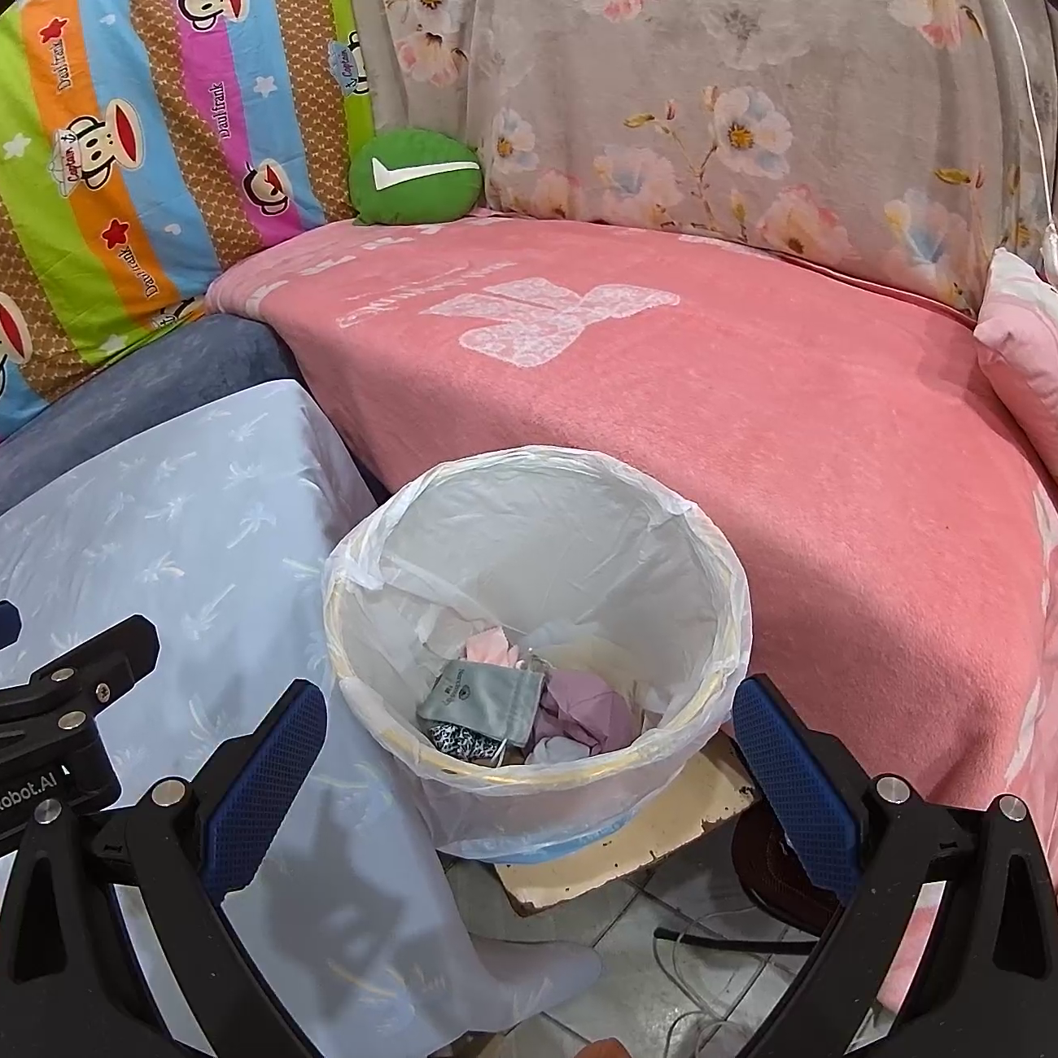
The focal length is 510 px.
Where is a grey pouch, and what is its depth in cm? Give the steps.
Position in the image: (487, 699)
Opposite edges: (436, 683), (536, 711)
Apparent size = sqrt((536 - 436)^2 + (711 - 683)^2) = 104 px
True size ≈ 9.0 cm
Depth = focal length * true size / apparent size = 510 * 9.0 / 104 = 44.1 cm
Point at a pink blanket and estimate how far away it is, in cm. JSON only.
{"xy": [827, 417], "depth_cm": 35.8}
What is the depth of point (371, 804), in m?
0.21
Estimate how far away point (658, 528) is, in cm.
34.2
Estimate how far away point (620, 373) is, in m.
0.41
